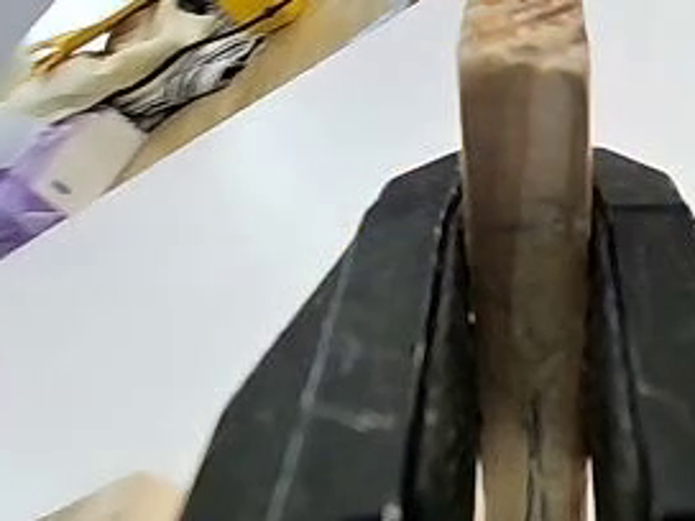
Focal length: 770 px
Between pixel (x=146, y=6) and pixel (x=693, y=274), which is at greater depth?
Pixel (x=146, y=6)
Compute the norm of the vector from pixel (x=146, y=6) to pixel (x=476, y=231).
Approx. 710 millimeters
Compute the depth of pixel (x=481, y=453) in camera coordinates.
Approx. 88 millimeters
